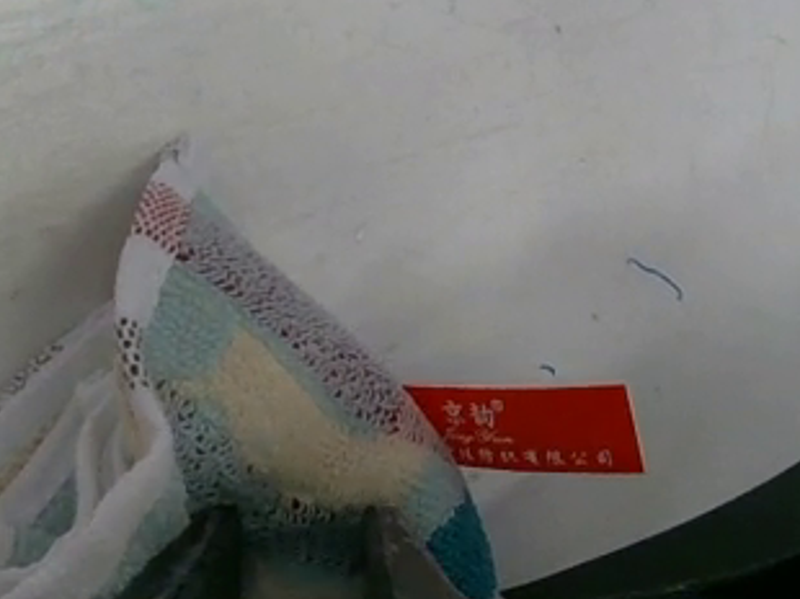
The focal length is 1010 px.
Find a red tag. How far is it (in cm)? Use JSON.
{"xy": [499, 427], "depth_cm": 16.0}
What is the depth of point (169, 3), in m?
0.168
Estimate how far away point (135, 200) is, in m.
0.167
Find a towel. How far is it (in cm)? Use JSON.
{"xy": [212, 388], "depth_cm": 13.7}
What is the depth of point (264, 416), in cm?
14.1
